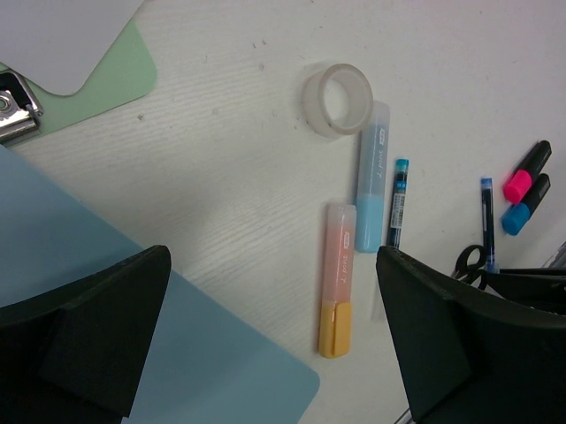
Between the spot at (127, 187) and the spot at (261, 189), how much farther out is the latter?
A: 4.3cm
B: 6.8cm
A
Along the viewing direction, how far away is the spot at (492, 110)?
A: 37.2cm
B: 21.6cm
A
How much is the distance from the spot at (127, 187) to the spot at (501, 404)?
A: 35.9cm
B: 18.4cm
B
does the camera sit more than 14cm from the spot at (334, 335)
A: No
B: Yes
B
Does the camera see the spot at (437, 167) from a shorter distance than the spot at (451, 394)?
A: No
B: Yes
A
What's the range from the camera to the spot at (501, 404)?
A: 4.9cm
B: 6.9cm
B
